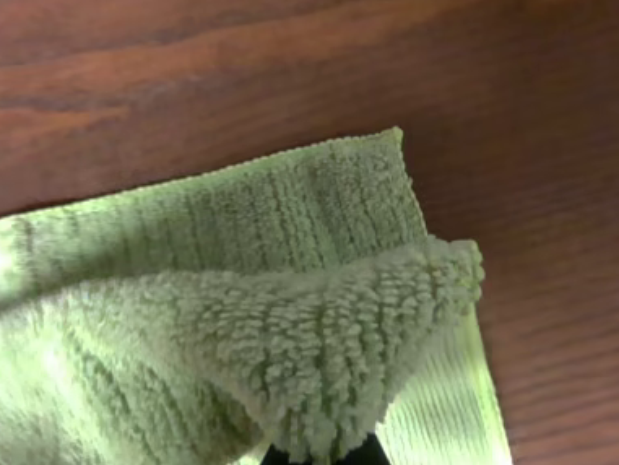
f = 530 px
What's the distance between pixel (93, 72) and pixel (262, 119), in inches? 2.4 in
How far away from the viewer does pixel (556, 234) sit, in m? 0.164 m, roughly.
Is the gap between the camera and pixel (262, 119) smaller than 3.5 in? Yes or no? No.
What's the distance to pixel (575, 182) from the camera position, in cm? I'd estimate 16.5 cm.
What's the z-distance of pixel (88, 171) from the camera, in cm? Depth: 17.6 cm.
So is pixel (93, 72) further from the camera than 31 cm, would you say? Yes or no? No.
